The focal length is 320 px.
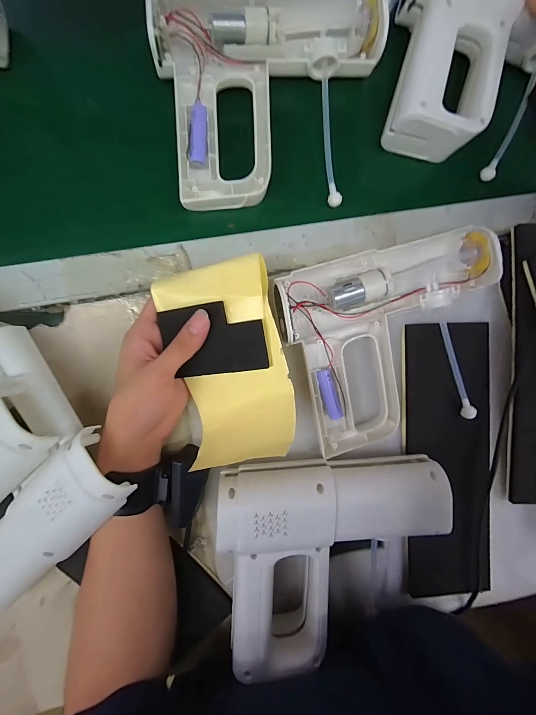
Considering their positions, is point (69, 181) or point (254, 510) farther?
point (69, 181)

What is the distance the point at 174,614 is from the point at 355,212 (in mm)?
488

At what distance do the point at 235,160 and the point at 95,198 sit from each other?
0.704 ft

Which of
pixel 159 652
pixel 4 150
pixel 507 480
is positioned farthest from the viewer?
pixel 507 480

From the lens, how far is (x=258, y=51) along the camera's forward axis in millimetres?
299

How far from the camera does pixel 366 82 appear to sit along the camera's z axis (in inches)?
13.15

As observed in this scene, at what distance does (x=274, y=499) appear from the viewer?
0.272m

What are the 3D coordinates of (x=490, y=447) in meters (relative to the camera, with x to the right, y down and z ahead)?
(0.243, 0.098, 0.349)

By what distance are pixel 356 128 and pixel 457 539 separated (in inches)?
18.53

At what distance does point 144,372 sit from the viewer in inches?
10.26

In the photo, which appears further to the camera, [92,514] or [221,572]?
[221,572]

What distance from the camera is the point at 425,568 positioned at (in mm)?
357

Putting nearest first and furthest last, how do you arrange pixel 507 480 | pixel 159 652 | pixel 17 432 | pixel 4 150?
pixel 17 432 < pixel 159 652 < pixel 4 150 < pixel 507 480

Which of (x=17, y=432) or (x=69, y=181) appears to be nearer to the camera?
(x=17, y=432)

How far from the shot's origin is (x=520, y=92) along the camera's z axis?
345mm

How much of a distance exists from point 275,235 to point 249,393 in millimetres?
166

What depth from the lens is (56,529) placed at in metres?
0.250

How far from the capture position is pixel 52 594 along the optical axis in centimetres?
32.5

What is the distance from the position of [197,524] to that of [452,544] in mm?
281

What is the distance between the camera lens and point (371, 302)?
309 mm

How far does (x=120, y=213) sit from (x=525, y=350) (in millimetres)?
517

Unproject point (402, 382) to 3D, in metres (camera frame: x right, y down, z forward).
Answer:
(0.147, 0.027, 0.349)

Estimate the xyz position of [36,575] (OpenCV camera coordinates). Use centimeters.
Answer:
(-20.4, 19.2, 28.3)
